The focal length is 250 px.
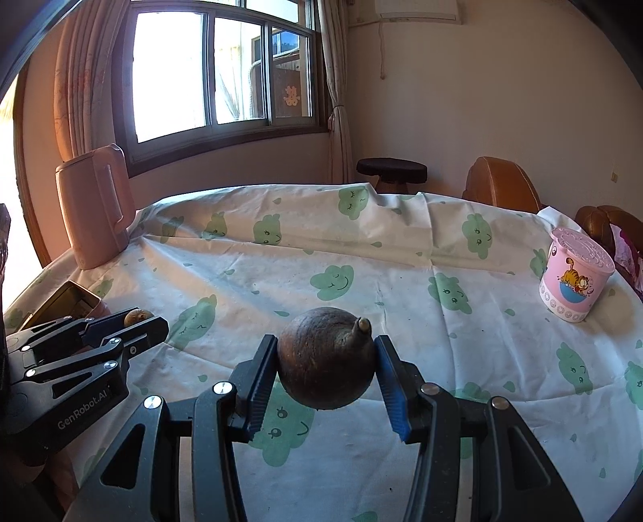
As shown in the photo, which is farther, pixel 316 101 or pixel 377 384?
pixel 316 101

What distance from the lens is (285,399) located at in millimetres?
151

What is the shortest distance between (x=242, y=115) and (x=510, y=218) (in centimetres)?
169.3

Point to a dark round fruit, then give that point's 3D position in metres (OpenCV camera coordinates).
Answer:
[326,365], at (0.001, 0.035, 0.092)

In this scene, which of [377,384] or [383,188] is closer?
[377,384]

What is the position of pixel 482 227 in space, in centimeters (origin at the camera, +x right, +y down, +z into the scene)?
(20.8, -6.5, 27.3)

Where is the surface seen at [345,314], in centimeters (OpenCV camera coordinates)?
(1.0, 1.7, 11.1)

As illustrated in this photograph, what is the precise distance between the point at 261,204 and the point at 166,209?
0.20 m

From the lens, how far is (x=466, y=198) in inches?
62.93

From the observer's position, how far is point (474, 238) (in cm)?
27.1

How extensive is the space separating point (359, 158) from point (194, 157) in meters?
1.68

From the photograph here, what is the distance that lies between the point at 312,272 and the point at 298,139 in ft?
5.97

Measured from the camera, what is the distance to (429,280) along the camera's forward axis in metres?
0.25

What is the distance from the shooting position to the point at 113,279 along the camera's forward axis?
275 millimetres

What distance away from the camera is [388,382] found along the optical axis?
0.281 feet

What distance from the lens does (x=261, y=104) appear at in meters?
1.45

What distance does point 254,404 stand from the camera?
0.07 m

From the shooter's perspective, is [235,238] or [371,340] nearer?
[371,340]
